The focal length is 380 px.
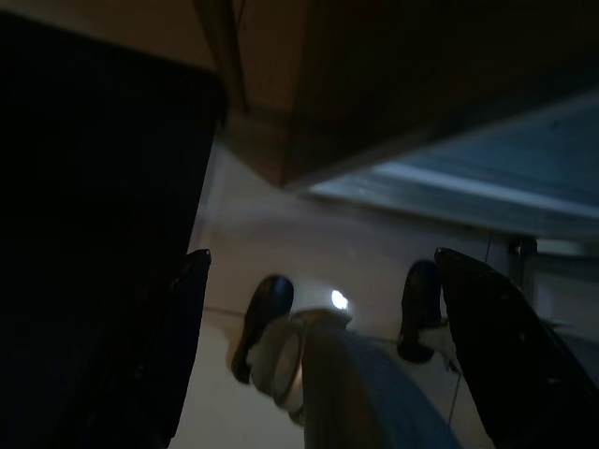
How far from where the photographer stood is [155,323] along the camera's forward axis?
2.95 inches

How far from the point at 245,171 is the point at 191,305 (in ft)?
1.925

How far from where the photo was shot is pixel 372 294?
705mm

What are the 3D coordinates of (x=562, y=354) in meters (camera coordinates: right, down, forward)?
(0.046, 0.023, 0.067)

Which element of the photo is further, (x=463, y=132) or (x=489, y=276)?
(x=463, y=132)

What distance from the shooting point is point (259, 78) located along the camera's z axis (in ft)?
2.173

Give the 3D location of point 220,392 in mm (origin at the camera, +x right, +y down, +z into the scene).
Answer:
(-141, 291, 655)

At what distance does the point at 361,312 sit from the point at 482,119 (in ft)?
1.900

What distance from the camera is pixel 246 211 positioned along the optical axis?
66.5 cm

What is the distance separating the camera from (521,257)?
2.398 ft

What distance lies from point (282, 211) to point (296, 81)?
0.745 ft

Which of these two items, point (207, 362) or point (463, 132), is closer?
point (463, 132)

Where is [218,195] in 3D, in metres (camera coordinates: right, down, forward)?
(-0.145, -0.048, 0.657)

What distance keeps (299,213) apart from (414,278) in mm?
244

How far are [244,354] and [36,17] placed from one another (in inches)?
25.94

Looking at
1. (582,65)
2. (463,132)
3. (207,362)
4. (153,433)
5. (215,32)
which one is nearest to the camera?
(153,433)

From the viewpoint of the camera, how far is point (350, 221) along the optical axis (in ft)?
2.286

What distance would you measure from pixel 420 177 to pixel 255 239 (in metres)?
0.338

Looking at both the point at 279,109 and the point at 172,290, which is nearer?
the point at 172,290

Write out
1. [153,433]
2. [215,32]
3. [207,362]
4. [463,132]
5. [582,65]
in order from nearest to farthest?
[153,433], [582,65], [463,132], [215,32], [207,362]

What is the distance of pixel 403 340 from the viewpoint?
27.82 inches

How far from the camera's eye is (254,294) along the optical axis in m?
0.665

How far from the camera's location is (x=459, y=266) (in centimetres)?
9.9
